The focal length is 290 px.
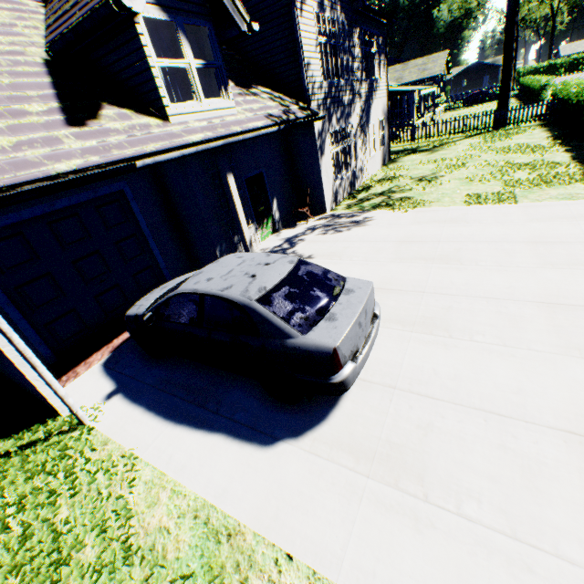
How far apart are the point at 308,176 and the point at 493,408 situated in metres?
9.82

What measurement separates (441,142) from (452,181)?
10.8 meters

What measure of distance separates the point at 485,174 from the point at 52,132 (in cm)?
1355

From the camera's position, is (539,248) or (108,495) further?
(539,248)

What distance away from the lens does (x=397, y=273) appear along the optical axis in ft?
21.7

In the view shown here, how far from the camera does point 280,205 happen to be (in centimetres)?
1102

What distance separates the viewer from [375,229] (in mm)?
9156

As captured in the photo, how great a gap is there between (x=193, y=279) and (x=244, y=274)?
0.91m

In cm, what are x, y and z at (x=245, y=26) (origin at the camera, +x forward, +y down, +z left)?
(646, -588, 104)

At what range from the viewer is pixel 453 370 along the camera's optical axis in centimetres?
407

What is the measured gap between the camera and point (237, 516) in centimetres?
306

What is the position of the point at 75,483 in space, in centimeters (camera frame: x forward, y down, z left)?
(380, 249, 282)

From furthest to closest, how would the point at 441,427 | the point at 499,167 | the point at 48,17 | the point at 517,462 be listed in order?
the point at 499,167 → the point at 48,17 → the point at 441,427 → the point at 517,462

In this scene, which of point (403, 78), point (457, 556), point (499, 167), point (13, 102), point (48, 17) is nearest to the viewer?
point (457, 556)

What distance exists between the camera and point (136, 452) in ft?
13.1

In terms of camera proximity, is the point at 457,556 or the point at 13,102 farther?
the point at 13,102

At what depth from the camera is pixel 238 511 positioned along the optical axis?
3.11 m

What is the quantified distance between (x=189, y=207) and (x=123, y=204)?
5.17ft

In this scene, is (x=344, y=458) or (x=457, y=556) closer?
(x=457, y=556)

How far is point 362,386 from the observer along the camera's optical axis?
416 cm

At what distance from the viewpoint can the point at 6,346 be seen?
13.7ft

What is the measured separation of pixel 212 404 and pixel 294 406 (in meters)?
1.29

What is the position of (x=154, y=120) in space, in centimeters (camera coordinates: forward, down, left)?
(556, -326, 261)
